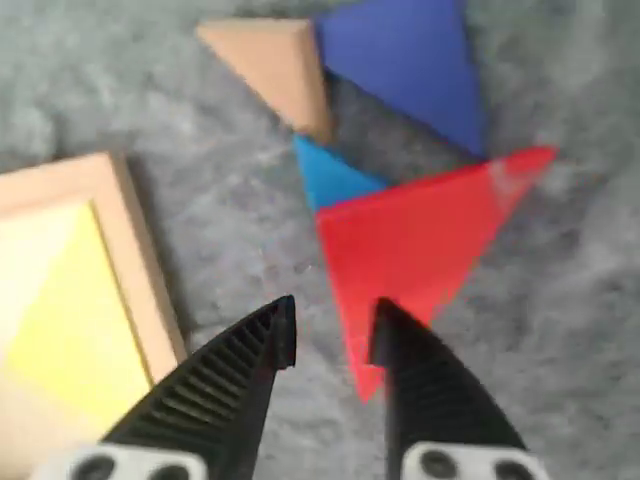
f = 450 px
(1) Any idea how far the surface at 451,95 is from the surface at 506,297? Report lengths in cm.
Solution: It comes to 6.5 cm.
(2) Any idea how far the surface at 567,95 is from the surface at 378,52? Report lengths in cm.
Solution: It comes to 5.4 cm.
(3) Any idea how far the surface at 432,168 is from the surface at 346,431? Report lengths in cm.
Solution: It comes to 9.7 cm.
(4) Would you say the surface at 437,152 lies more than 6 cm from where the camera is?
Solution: Yep.
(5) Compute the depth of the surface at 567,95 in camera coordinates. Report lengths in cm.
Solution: The surface at 567,95 sits about 12.6 cm away.
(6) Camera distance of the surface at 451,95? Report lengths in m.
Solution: Depth: 0.124 m.
